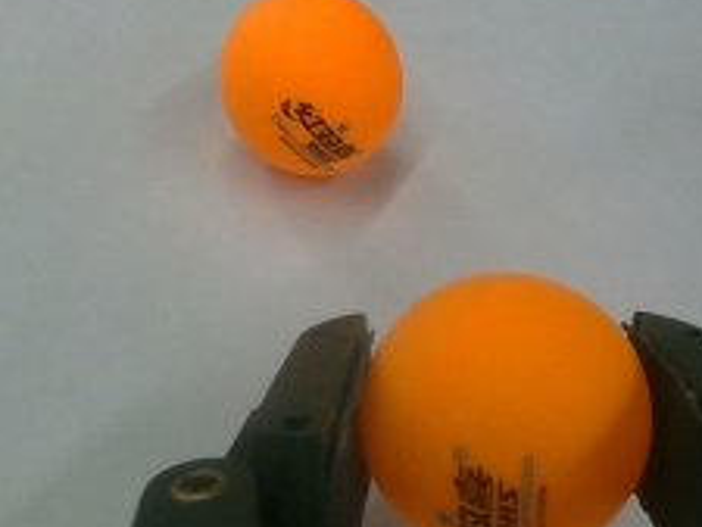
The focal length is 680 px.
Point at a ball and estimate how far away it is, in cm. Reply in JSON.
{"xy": [503, 400], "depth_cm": 6.8}
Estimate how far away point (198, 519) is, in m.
0.062
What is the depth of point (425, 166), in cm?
17.3
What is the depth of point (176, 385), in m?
0.130
